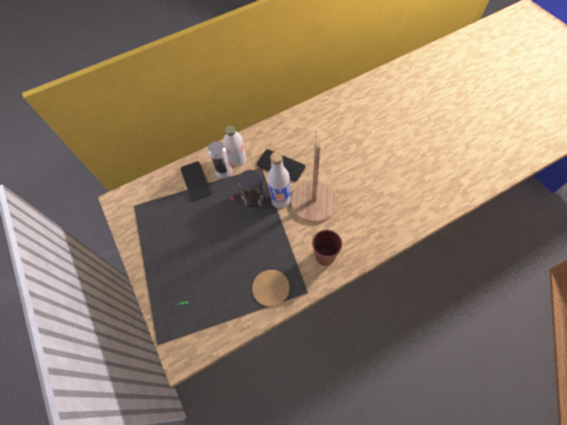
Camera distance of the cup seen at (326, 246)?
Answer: Approximately 3.6ft.
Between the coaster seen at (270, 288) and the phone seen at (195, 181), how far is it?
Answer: Approximately 1.4ft.
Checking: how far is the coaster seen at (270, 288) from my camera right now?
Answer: Approximately 3.4ft.
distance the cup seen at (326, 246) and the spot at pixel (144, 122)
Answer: Approximately 2.5ft.
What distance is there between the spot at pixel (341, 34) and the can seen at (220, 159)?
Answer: Approximately 2.4ft.
